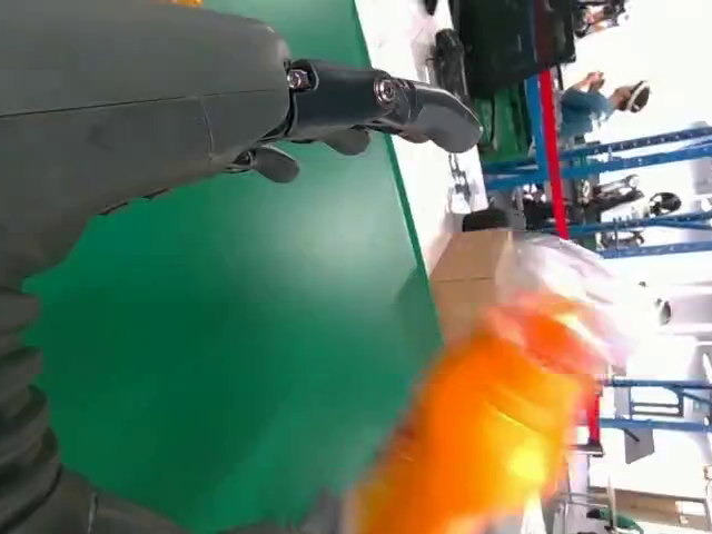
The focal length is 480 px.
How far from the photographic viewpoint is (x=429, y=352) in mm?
792

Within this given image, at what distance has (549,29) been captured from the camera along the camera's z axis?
1730 millimetres

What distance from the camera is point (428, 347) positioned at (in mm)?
788

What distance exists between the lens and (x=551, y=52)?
1761mm
